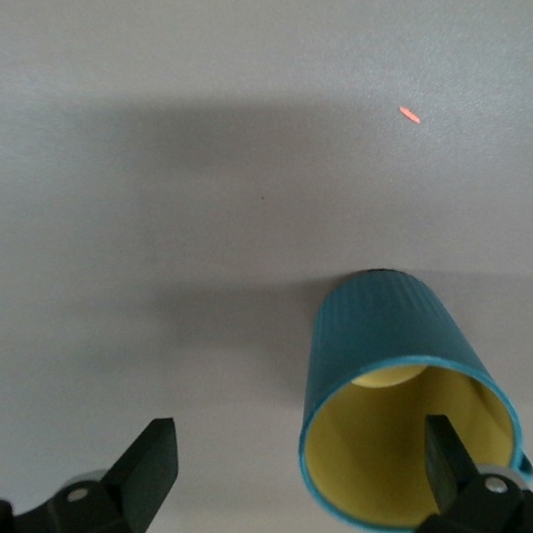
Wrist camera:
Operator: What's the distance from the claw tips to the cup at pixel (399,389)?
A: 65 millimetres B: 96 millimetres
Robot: B
